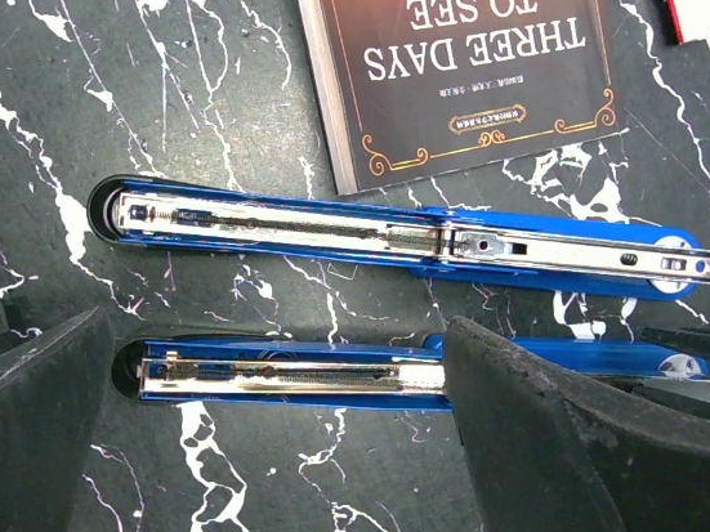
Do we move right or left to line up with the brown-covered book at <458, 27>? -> That's right.
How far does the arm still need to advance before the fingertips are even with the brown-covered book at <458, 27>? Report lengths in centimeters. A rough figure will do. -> 15 centimetres forward.
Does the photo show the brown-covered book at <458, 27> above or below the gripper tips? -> The brown-covered book at <458, 27> appears above the gripper tips in the photo.
